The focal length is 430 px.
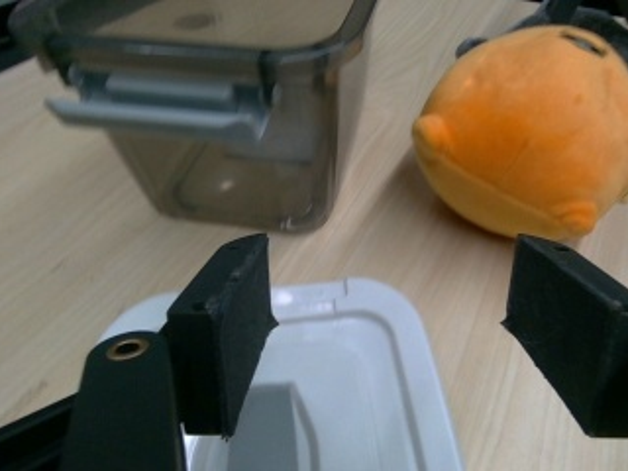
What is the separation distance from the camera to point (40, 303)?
0.257m

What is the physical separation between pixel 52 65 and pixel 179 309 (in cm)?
17.9

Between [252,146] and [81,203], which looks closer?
[252,146]

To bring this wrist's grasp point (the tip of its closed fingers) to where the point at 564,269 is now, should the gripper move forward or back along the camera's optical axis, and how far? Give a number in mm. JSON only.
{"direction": "back", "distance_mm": 35}

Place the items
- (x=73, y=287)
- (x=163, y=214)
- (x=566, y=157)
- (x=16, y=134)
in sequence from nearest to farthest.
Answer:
(x=566, y=157), (x=73, y=287), (x=163, y=214), (x=16, y=134)

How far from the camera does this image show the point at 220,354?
71 millimetres

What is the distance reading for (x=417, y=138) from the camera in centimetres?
23.3

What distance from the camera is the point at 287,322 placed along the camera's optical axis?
22.4cm

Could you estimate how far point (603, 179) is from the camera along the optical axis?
8.11 inches

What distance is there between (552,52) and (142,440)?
25.4cm

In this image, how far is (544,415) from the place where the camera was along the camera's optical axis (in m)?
0.193

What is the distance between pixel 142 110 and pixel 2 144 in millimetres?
256

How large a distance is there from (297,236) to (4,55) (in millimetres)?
2354

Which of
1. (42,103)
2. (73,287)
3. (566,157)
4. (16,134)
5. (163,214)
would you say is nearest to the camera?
(566,157)

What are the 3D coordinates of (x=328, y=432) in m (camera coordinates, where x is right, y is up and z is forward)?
(0.007, -0.086, 0.186)

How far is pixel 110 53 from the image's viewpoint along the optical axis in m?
0.186

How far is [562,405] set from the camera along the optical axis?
195 mm

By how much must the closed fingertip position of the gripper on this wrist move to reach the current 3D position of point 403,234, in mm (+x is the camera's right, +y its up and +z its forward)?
(38, 8, 163)

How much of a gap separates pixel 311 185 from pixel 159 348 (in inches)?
7.33

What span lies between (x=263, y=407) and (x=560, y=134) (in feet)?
0.624

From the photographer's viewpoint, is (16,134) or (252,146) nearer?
(252,146)

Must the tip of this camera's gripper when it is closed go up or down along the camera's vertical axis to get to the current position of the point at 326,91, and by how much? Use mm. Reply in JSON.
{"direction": "up", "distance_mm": 74}

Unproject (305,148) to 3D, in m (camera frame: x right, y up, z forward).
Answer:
(-0.004, 0.045, 0.223)

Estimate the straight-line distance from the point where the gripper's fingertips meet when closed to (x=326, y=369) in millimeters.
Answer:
110

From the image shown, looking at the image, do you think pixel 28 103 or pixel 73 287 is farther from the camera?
pixel 28 103

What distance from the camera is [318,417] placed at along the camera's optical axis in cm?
19.1

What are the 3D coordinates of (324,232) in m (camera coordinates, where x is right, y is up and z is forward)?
(0.008, 0.002, 0.281)
